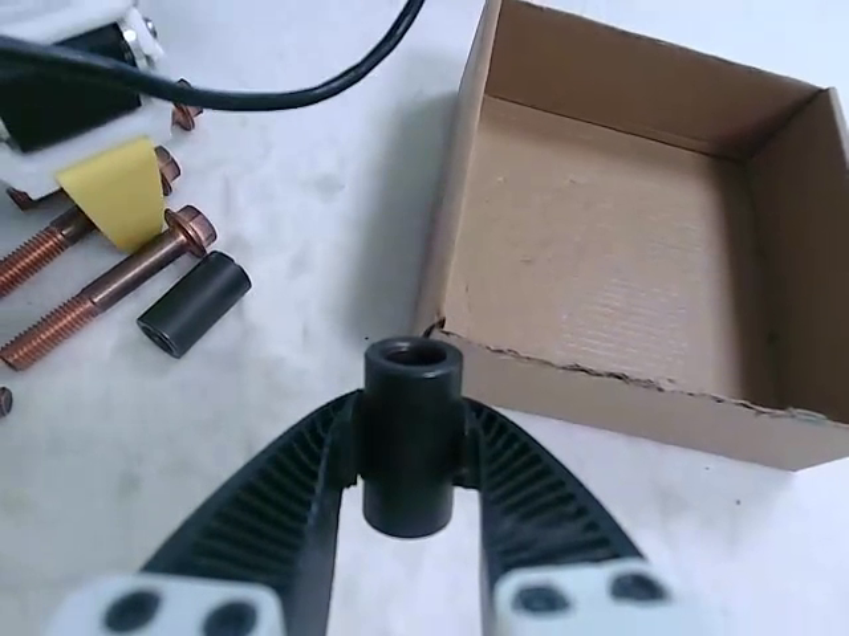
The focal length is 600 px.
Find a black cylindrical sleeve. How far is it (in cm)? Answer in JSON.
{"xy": [413, 387], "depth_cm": 11.6}
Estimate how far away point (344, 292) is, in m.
0.225
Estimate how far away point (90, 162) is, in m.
0.163
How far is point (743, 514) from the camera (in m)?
0.214
